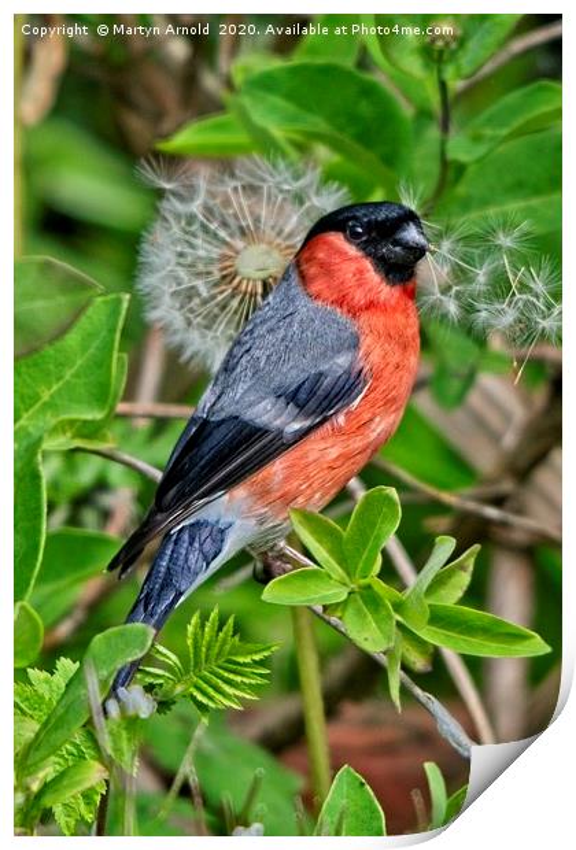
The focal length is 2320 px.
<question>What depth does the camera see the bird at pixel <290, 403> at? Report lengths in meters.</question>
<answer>Looks like 0.583 m.</answer>
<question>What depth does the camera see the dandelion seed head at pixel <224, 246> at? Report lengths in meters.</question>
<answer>Looks like 0.624 m.</answer>
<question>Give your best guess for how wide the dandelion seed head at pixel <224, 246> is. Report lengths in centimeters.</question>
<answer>About 5.5 cm across.</answer>
